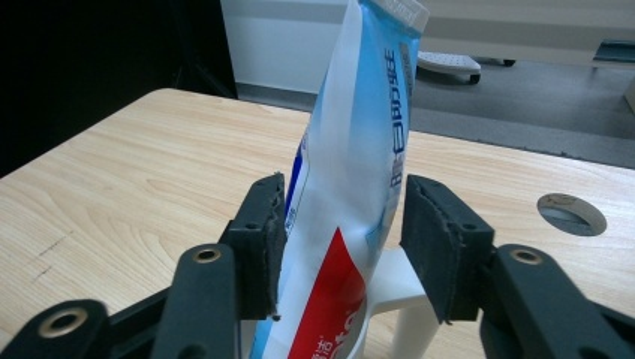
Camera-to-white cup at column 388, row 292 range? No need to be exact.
12cm

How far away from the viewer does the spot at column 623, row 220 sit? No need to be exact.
27cm

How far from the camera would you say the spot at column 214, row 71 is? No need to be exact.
152cm

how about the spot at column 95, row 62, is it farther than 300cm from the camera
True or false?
False

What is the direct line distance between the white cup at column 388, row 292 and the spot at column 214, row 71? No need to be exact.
159cm

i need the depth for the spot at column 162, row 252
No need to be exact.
27cm

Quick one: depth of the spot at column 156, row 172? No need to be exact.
35cm

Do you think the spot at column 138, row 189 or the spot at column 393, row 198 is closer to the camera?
The spot at column 393, row 198

